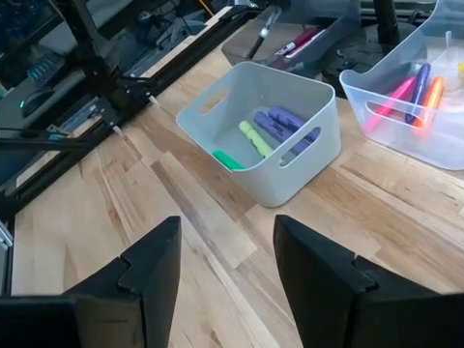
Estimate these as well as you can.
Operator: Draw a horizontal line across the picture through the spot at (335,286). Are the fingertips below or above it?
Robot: above
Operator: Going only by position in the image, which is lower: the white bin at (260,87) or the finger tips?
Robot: the finger tips
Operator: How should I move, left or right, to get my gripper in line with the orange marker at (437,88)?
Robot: right
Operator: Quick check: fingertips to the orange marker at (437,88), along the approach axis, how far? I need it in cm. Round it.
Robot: 26 cm
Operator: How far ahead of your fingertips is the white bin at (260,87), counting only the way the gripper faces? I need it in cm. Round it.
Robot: 39 cm
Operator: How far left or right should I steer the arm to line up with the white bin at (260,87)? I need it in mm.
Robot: right by 79 mm
